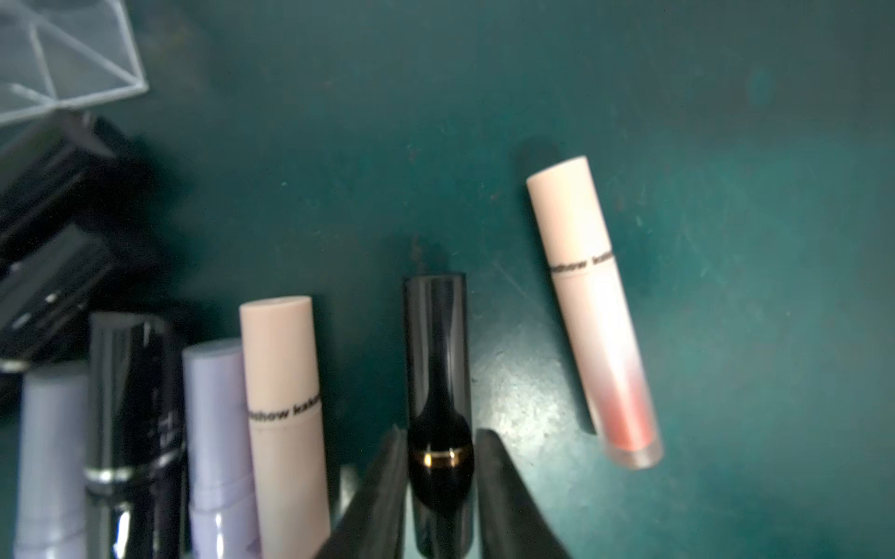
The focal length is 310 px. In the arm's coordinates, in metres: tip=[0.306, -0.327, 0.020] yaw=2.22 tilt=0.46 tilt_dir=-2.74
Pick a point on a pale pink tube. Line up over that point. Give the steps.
Pale pink tube: pixel (561, 187)
Where the gripper would land: (442, 447)
Offset right in the picture ≈ 0.037 m
Offset up in the picture ≈ 0.074 m
Picture right, in the arm's axes = (cos(yaw), sin(yaw)) = (cos(2.22), sin(2.22)) = (-0.605, 0.797)
Picture up, in the arm's axes = (-sin(yaw), cos(yaw)) = (-0.797, -0.605)
Move = offset right × picture right + offset up × picture up = 0.037 × (-0.605, 0.797) + 0.074 × (-0.797, -0.605) = (-0.081, -0.015) m
Target = tip + move = (0.306, -0.327) + (-0.081, -0.015) = (0.225, -0.342) m
Length of the move = √((-0.081)² + (-0.015)²) = 0.082 m
Already lined up (within 0.02 m)? 0.082 ≥ 0.02, so no
